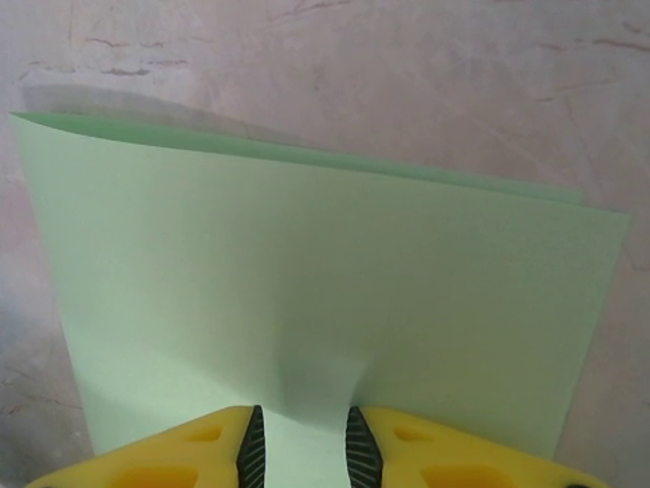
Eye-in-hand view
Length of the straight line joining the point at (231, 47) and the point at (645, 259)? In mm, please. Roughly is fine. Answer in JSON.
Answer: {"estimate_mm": 60}
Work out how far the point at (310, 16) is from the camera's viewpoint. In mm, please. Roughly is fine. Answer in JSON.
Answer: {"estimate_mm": 67}
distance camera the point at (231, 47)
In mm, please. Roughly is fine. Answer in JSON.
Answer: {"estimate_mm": 74}
